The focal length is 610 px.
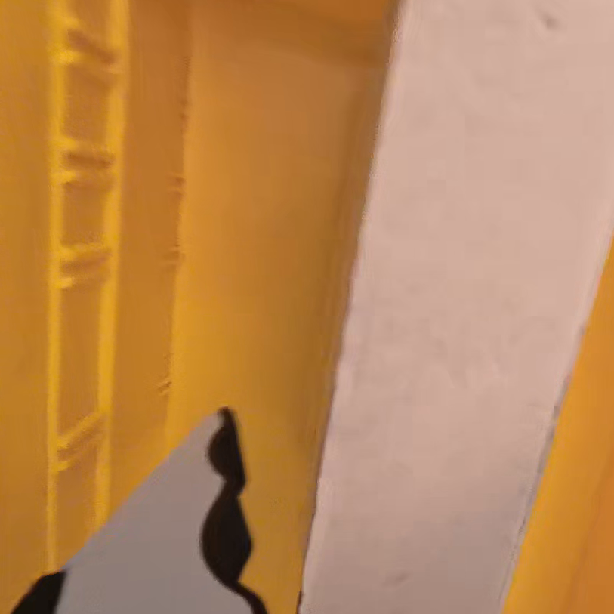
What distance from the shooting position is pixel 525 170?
0.12 m

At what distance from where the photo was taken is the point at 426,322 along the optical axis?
125 mm

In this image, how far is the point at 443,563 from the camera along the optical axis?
0.436 feet

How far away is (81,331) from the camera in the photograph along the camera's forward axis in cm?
17.8

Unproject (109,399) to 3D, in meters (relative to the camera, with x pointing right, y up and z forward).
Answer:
(-0.054, -0.028, 0.194)

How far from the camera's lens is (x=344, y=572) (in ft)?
0.43

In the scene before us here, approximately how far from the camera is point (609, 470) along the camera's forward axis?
237 millimetres

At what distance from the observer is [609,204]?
0.12 meters

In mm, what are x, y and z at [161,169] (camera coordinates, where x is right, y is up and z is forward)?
(-40, 38, 216)

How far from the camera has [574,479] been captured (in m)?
0.24

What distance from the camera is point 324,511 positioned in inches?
5.14
